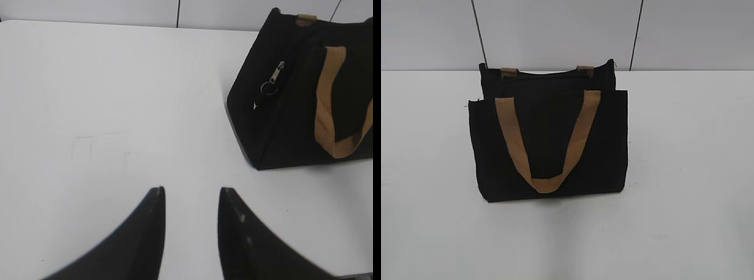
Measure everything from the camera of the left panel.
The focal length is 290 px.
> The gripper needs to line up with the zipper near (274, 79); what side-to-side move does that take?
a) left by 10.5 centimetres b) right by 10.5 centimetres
b
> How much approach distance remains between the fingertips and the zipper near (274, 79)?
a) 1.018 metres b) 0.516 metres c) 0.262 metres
c
